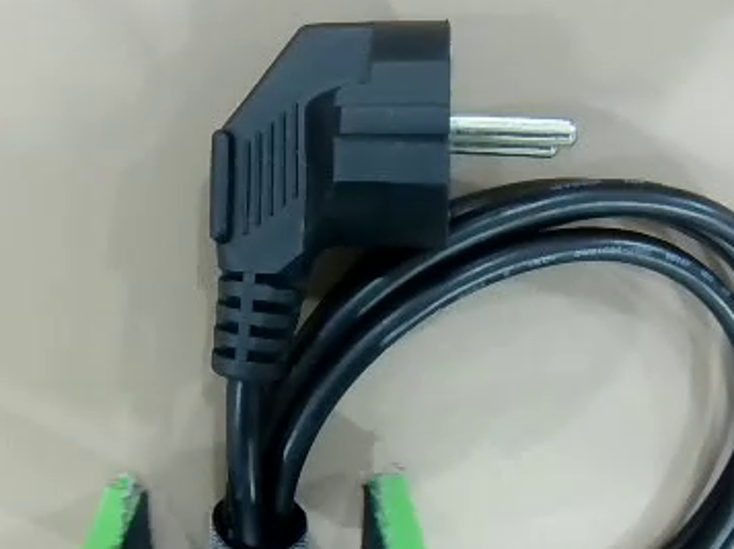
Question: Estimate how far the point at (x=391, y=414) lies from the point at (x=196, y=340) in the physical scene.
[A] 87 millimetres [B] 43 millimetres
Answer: B

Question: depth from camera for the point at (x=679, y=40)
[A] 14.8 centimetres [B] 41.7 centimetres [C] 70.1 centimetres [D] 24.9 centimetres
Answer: A

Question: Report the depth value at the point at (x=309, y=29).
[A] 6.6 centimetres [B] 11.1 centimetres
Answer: B

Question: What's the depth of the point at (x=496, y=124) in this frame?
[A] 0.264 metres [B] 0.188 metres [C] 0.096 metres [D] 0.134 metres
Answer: D

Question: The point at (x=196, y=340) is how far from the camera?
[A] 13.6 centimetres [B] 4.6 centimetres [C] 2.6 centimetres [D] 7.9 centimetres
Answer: A

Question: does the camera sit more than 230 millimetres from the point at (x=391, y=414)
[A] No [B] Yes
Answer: A

